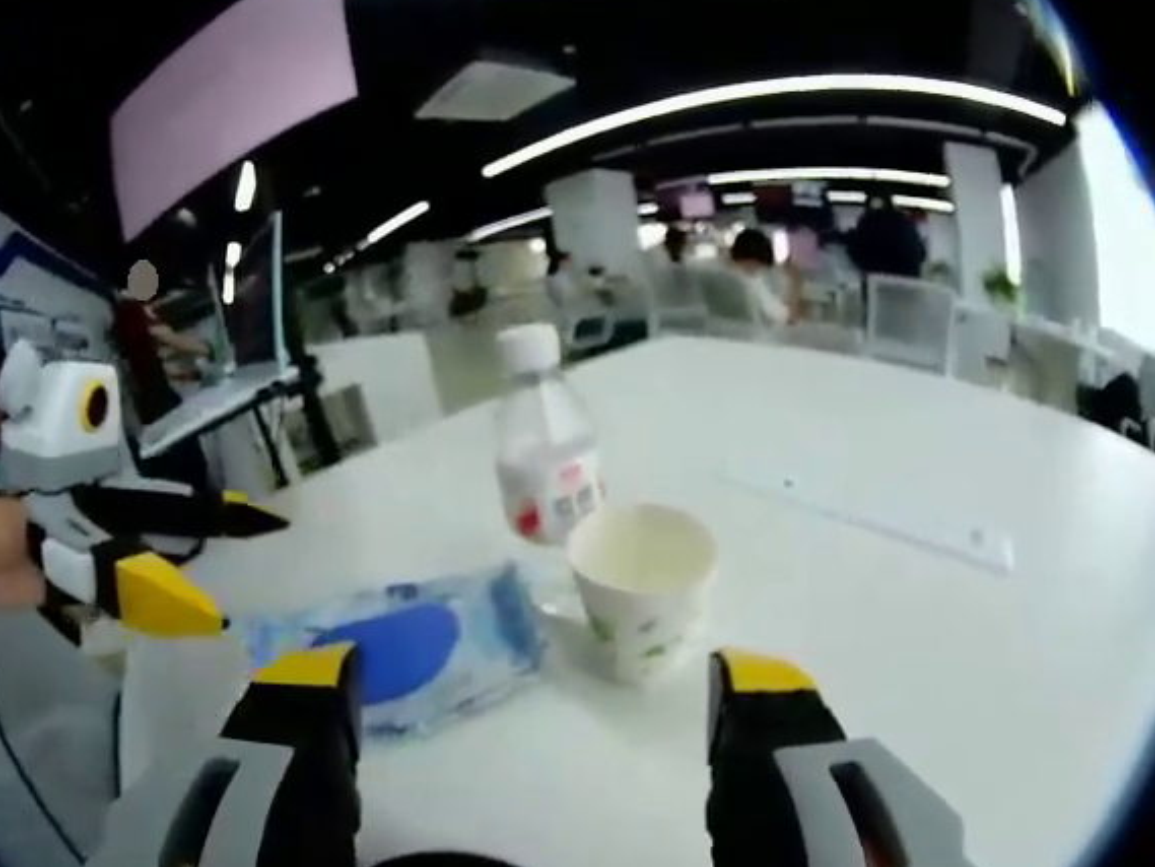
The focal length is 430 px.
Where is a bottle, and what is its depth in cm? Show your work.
Position in the image: (551, 476)
Edges: (526, 326), (560, 543)
Size in pixels = sqrt((560 - 526)^2 + (543 - 326)^2) = 220 px
True size ≈ 11.4 cm
Distance = focal length * true size / size in pixels = 430 * 11.4 / 220 = 22.3 cm
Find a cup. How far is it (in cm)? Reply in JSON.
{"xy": [644, 559], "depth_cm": 20.0}
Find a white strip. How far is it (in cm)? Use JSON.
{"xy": [573, 132], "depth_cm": 341.9}
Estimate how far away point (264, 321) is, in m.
0.537
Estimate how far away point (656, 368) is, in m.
0.752
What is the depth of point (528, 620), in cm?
23.3
